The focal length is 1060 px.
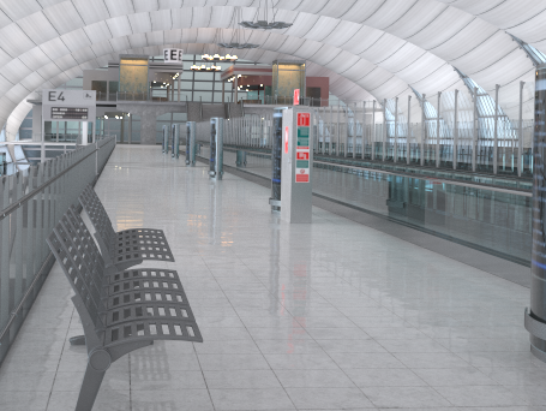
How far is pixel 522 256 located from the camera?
10.5 meters

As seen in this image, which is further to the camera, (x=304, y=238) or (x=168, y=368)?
(x=304, y=238)

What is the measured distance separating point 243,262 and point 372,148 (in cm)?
1202

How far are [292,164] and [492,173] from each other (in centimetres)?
336

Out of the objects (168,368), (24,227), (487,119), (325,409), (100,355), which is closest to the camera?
(100,355)

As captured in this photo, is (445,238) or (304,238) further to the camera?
(304,238)

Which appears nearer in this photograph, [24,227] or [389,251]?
[24,227]

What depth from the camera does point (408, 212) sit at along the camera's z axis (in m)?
14.7

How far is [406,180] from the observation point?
1483 cm

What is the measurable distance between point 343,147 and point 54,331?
19.4 m

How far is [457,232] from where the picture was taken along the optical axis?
12551mm

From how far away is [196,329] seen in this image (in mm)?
5114

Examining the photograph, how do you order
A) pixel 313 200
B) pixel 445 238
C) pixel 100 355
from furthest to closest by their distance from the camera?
pixel 313 200, pixel 445 238, pixel 100 355

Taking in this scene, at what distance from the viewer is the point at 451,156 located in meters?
17.7

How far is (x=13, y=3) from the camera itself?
62353 millimetres

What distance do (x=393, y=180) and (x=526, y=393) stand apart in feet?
32.0

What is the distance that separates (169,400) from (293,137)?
37.5ft

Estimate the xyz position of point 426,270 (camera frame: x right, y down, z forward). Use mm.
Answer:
(1610, 680, 11217)

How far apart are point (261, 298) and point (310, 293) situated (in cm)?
54

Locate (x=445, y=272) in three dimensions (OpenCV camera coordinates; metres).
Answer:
(1.80, 0.69, 11.15)

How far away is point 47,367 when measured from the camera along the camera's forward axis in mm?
6323

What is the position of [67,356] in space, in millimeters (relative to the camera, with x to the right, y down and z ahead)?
(-1259, 919, 6635)

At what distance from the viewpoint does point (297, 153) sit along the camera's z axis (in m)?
16.9
